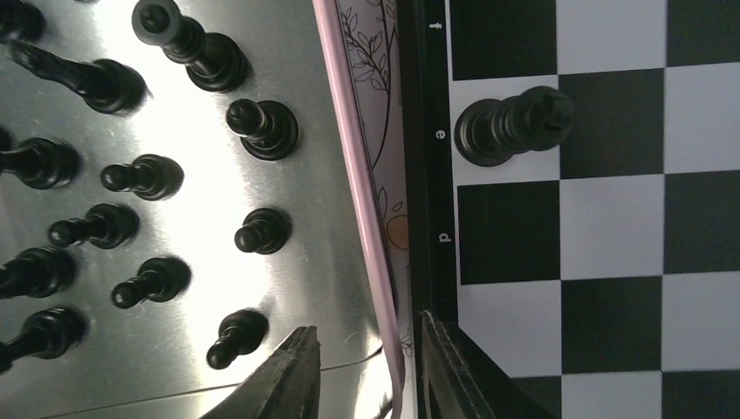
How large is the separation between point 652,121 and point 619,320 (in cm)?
6.3

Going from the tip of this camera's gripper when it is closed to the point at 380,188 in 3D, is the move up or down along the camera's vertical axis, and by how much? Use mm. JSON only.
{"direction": "up", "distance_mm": 42}

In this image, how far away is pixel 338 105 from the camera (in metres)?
0.07

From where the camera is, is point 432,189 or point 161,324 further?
point 161,324

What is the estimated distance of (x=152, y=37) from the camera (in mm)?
90

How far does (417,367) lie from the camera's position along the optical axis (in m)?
0.13

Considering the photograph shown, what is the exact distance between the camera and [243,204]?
13.4cm

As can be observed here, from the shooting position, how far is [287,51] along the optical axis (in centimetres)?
12.7

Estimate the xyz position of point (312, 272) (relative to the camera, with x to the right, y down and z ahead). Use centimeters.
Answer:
(-2.1, 2.1, 13.4)

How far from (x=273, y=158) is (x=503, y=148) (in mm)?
73

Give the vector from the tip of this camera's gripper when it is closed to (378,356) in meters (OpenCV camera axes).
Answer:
(0.001, 0.019, 0.042)

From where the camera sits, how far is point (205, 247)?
0.14 m

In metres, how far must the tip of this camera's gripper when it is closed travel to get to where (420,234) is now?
0.04

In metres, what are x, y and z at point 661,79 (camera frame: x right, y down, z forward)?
(0.087, -0.040, 0.111)

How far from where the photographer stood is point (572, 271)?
0.385 feet

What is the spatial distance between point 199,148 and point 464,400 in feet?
0.39

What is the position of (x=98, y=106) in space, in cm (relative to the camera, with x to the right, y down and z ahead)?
(-9.0, -3.5, 12.2)

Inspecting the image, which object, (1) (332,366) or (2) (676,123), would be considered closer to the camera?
(2) (676,123)

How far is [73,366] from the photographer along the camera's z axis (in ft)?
0.46

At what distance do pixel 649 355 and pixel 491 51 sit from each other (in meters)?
0.11

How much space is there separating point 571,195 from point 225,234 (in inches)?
4.63

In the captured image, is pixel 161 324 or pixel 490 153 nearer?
pixel 490 153

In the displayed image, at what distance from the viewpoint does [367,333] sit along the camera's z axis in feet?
0.44

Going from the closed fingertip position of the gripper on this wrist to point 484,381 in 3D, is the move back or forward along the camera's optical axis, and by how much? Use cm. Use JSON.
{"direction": "back", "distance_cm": 3.2}

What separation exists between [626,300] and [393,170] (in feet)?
0.28
